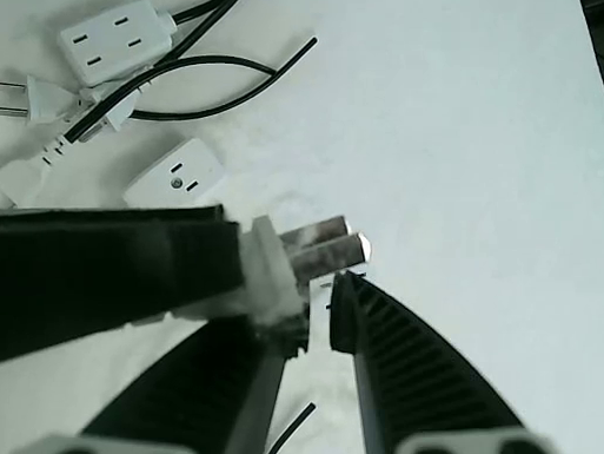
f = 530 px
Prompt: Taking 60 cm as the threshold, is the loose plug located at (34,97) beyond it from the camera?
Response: no

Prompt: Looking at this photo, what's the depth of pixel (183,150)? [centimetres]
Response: 28.5 cm

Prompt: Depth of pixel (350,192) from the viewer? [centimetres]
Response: 32.0 cm

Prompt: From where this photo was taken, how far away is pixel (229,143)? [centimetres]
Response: 29.9 cm

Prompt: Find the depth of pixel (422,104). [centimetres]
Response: 33.9 cm

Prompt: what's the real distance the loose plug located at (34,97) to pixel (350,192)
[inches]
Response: 6.8 in

